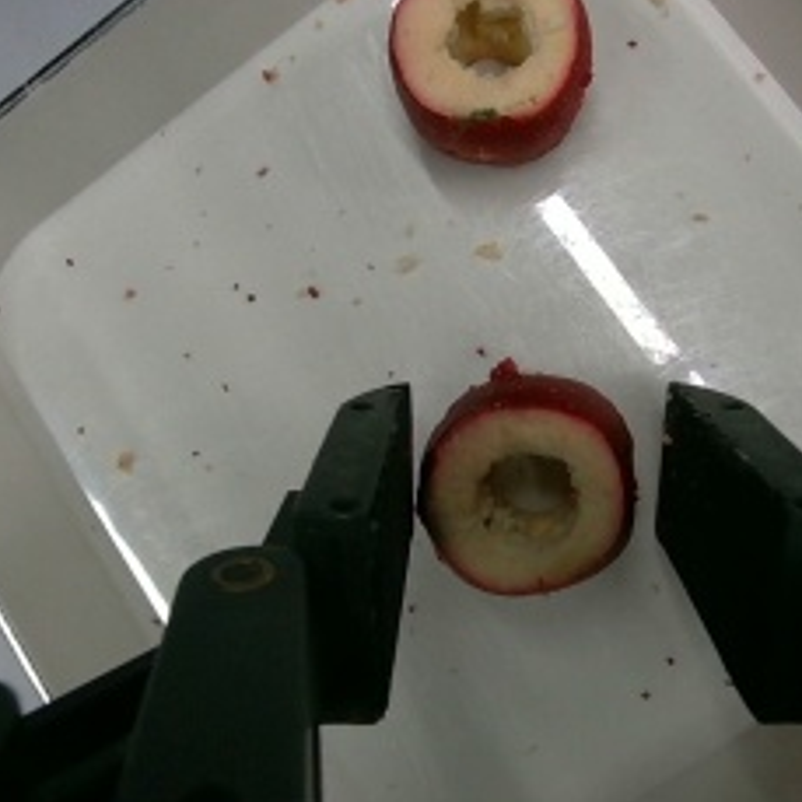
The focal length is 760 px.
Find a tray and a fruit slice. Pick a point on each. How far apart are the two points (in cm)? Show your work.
Tray: at (190, 253), depth ≈ 12.9 cm
Fruit slice: at (492, 29), depth ≈ 10.8 cm
Gap in the image plane ≈ 5.8 cm
Depth gap = 12.9 - 10.8 = 2.1 cm
Straight-line distance = √(gap in the image plane² + depth gap²) = √(5.8² + 2.1²) = 6.2 cm
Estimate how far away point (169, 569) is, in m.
0.126
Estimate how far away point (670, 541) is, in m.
0.104
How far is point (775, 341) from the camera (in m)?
0.114
